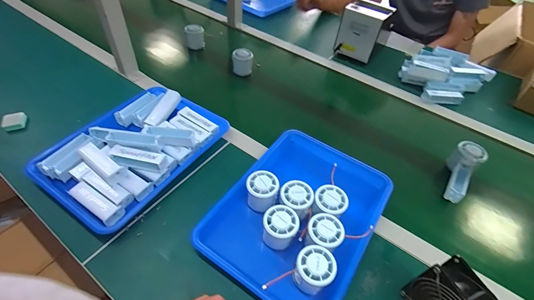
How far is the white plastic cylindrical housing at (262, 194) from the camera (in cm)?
52.4
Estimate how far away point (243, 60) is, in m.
0.811
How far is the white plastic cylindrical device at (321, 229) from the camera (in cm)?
46.7
